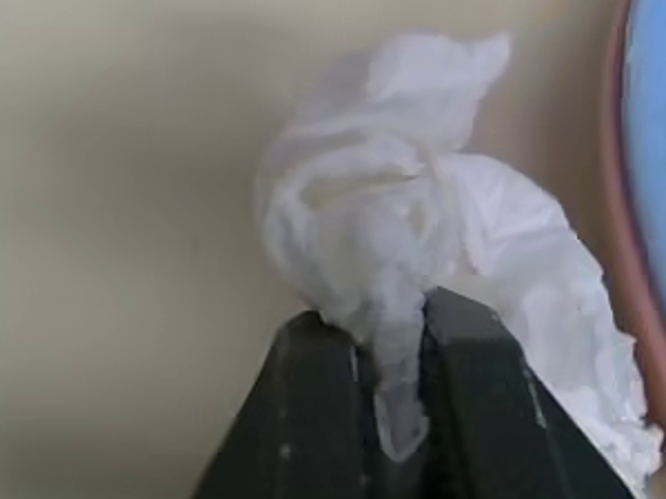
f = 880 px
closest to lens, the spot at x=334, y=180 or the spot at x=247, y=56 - the spot at x=334, y=180
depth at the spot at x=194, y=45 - 15.6 cm
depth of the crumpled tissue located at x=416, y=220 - 8.7 cm
